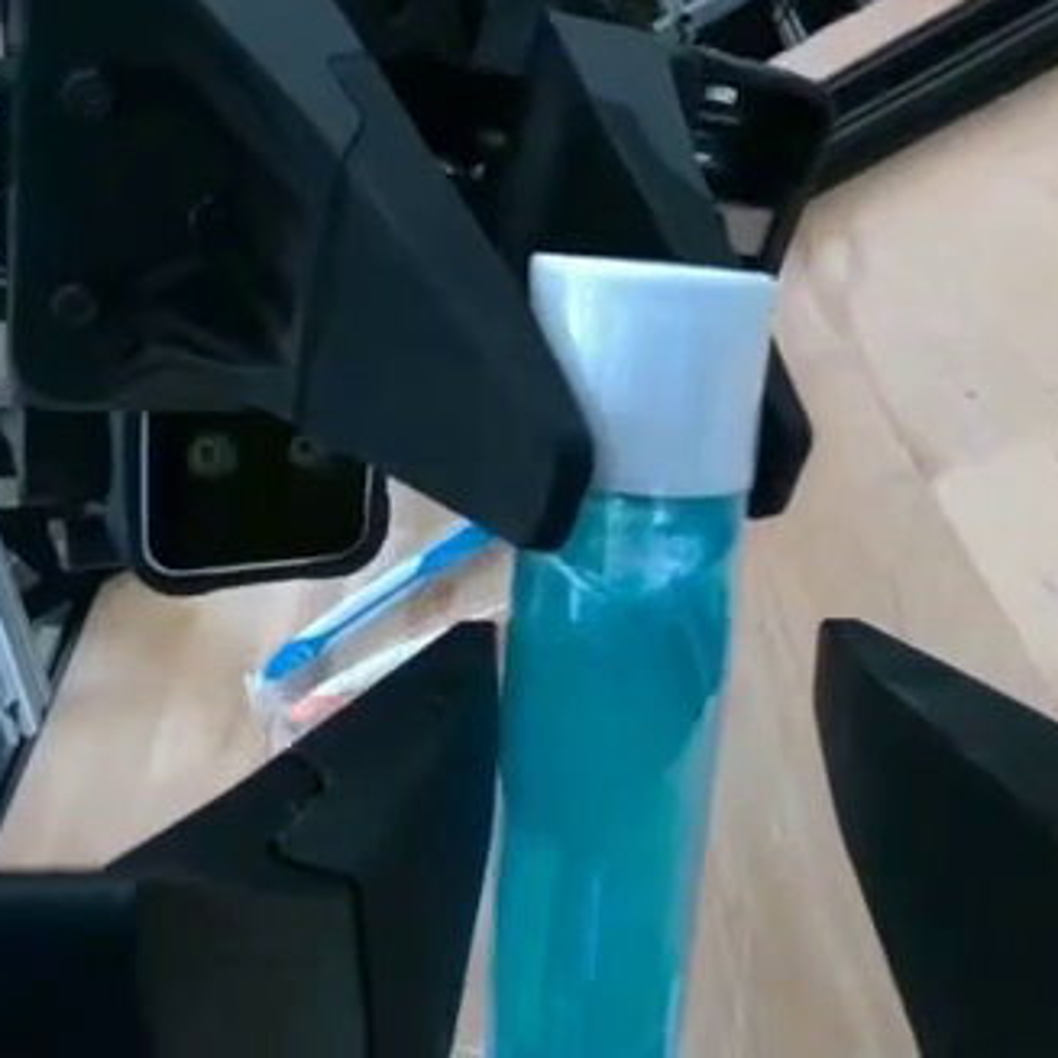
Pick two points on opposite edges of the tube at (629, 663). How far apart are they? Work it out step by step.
Real size ≈ 2.0 cm
Edge pixels: (505, 654), (724, 670)
Apparent size = sqrt((724 - 505)^2 + (670 - 654)^2) = 220 px
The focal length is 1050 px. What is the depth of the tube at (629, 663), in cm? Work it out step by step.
Distance = focal length * real size / apparent size = 1050 * 2.0 / 220 = 9.5 cm
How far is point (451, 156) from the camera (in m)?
0.158
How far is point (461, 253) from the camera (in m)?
0.095
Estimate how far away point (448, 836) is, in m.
0.080
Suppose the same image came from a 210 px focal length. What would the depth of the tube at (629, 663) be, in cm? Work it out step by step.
Distance = focal length * real size / apparent size = 210 * 2.0 / 220 = 1.9 cm
